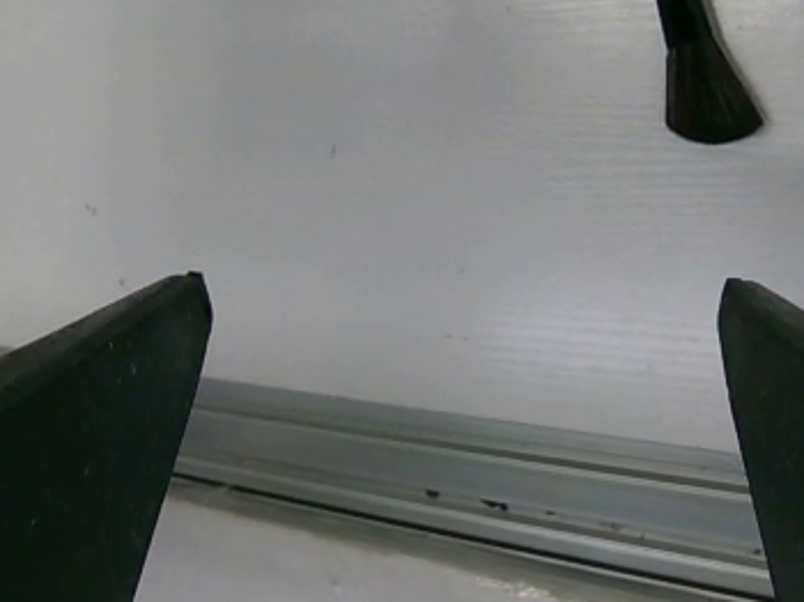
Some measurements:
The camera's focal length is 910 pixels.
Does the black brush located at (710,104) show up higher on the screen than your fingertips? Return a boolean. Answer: True.
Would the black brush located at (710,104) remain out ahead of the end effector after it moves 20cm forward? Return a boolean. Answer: false
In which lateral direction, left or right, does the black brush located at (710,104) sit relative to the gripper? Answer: The answer is right.
